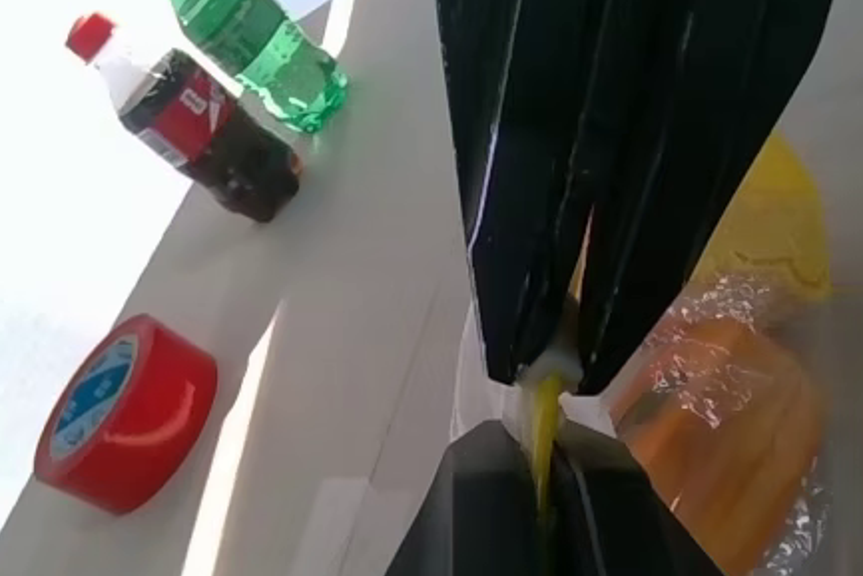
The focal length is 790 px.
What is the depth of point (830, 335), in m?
0.206
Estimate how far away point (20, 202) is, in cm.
79.8
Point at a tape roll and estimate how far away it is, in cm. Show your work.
Pixel: (124, 425)
Endpoints: (78, 497), (180, 335)
Span in pixels = sqrt((180 - 78)**2 + (497 - 335)**2) = 191 px
Physical span ~ 10.8 cm
Distance = focal length * physical span / span in pixels = 790 * 10.8 / 191 = 44.7 cm
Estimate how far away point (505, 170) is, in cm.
7.1
